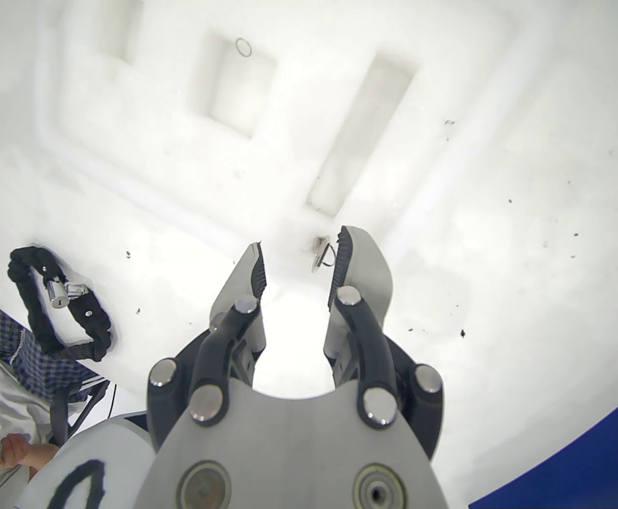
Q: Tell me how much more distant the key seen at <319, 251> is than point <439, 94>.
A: The key seen at <319, 251> is farther by 5 cm.
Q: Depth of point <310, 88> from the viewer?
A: About 12 cm.
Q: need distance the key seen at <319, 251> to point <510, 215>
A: It's about 13 cm.
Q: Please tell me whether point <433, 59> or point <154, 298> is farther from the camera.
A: Point <154, 298>, by depth.
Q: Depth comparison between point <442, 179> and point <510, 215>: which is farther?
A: Point <510, 215> is the farther one.
